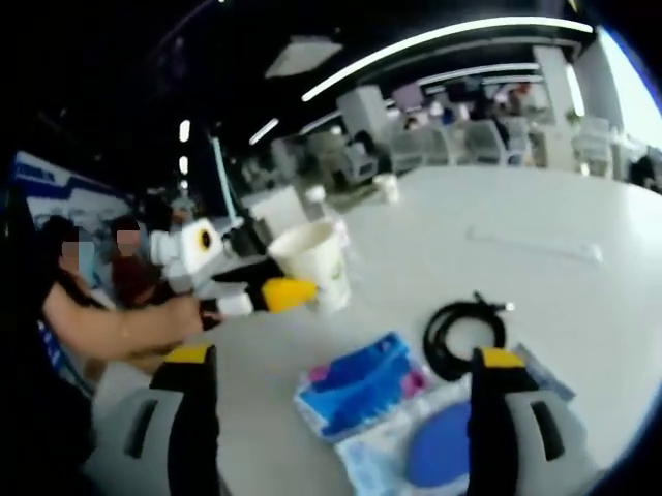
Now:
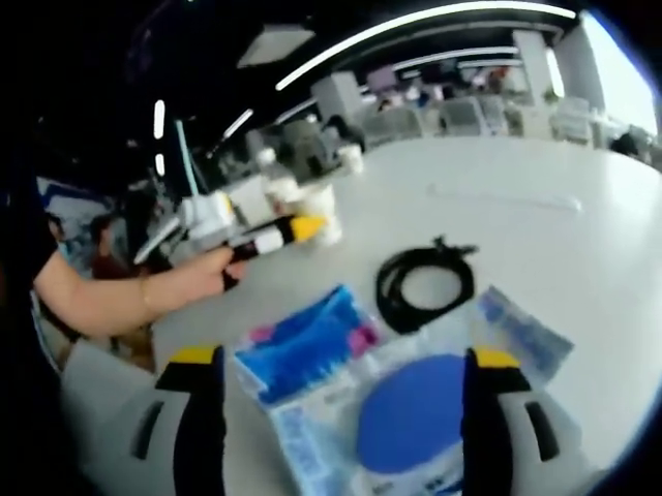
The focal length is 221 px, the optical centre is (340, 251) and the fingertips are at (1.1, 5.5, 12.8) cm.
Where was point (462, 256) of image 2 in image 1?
[497, 312]
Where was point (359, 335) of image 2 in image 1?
[410, 380]
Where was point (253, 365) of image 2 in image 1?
[316, 404]
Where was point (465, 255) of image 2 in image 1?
[500, 311]
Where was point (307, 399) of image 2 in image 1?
[368, 434]
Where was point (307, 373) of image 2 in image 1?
[364, 412]
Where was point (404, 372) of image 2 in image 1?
[449, 412]
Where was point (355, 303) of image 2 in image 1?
[407, 352]
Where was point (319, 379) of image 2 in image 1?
[374, 417]
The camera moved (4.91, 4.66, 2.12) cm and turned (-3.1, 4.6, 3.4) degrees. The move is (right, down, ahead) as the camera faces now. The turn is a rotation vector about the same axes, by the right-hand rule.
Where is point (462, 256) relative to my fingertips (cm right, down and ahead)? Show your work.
In image 1: (497, 312)
Lens distortion: too large to triangulate
Depth ~ 20.9 cm
Right of the camera ~ 13.1 cm
Down from the camera ~ 0.5 cm
From the fingertips = (right, down, depth) - fingertips = (13.1, 0.5, 20.9) - (1.1, 5.5, 12.8) = (12.0, -5.0, 8.1) cm
Between the fingers? no
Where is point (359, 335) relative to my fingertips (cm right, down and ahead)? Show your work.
In image 1: (410, 380)
Lens distortion: too large to triangulate
Depth ~ 19.0 cm
Right of the camera ~ 1.7 cm
Down from the camera ~ 7.6 cm
From the fingertips = (right, down, depth) - fingertips = (1.7, 7.6, 19.0) - (1.1, 5.5, 12.8) = (0.6, 2.1, 6.2) cm
Between the fingers? no
